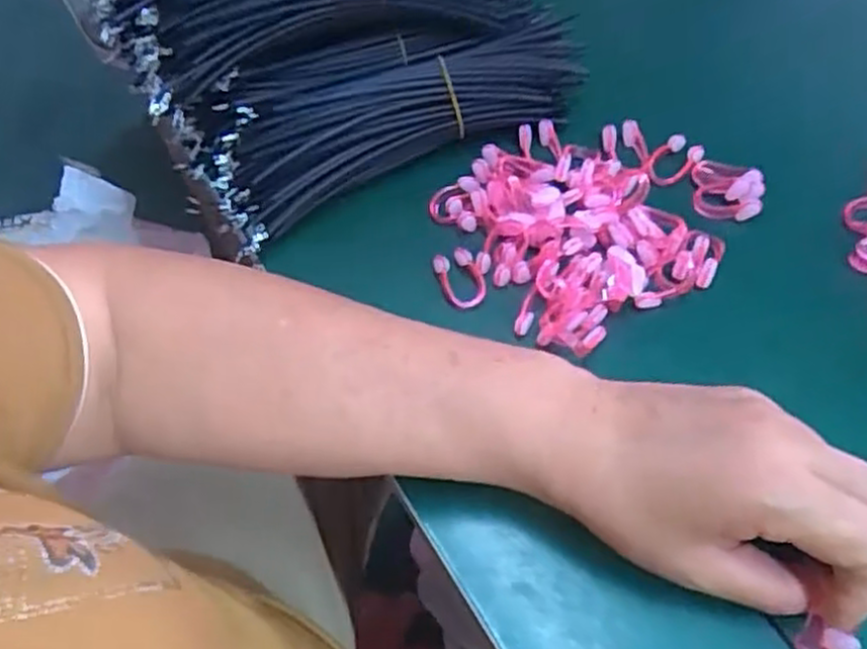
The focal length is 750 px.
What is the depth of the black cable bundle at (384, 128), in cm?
44.1
